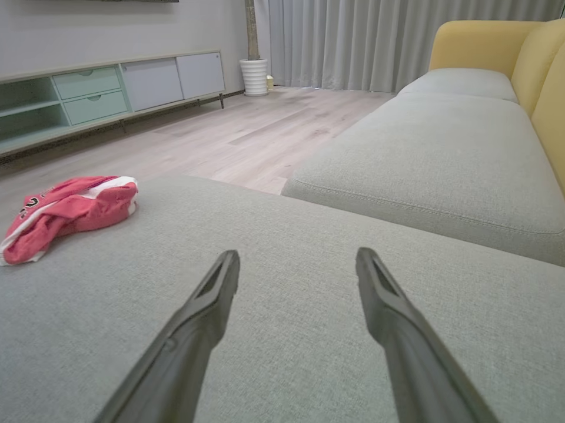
Depth to the spot at 315,29, please. [inches] Tell me briefly.
The depth of the spot at 315,29 is 142.0 inches.
The spot at 132,352 to the spot at 105,228, how far? [inches] Answer in a sentence.
The real-world distance between the spot at 132,352 and the spot at 105,228 is approximately 9.7 inches.
camera to the spot at 387,49 distance pls
[inches] Answer in a sentence.
In this image, the depth of the spot at 387,49 is roughly 129.3 inches.
When you look at this photo, can you tell me which of the two, the spot at 415,335 or the spot at 118,170, is positioned farther away from the camera that took it? Answer in a sentence.
In this photo, of the spot at 415,335 and the spot at 118,170, the more distant one is the spot at 118,170.
Of the two, the spot at 217,358 and the spot at 105,228, which one is farther back? Answer in a sentence.
Comparing the spot at 217,358 with the spot at 105,228, the object at greater depth is the spot at 105,228.
What's the camera's distance to the spot at 132,352? [inches] Answer in a sentence.
Judging by eye, the spot at 132,352 is 9.6 inches from the camera.
What distance is there between the spot at 387,49 and the spot at 217,358? [inches] Answer in a sentence.
Measured in 3D, the distance from the spot at 387,49 to the spot at 217,358 is 149.9 inches.
